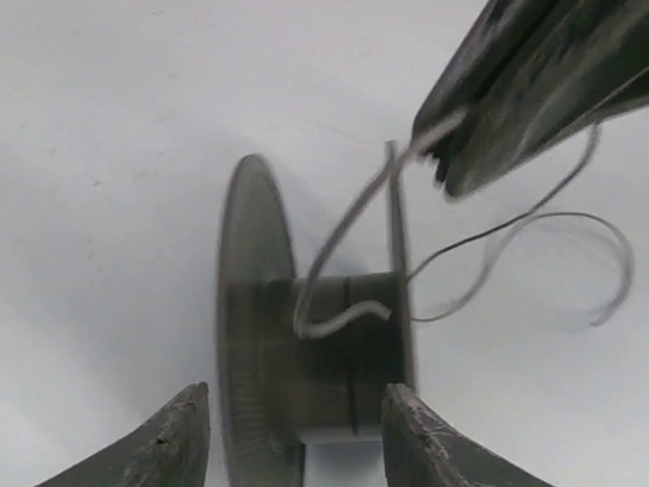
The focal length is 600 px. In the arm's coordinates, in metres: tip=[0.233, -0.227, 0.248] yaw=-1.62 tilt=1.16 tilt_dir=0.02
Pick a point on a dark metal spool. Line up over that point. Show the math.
Dark metal spool: pixel (304, 386)
Going straight down, the gripper lands at: (344, 442)
Error right in the image ~ -0.014 m
Error up in the image ~ 0.022 m
Image right, in the arm's axes = (cos(yaw), sin(yaw)) = (cos(-1.62), sin(-1.62)) = (-0.049, -0.999)
Image up, in the arm's axes = (-sin(yaw), cos(yaw)) = (0.999, -0.049)
Move = error right * image right + error up * image up = -0.014 * (-0.049, -0.999) + 0.022 * (0.999, -0.049) = (0.023, 0.013) m
New position = tip + move = (0.233, -0.227) + (0.023, 0.013) = (0.256, -0.214) m
Length of the move = sqrt(0.023**2 + 0.013**2) = 0.026 m
Lined up already (within 0.02 m)? 0.026 >= 0.02, so no
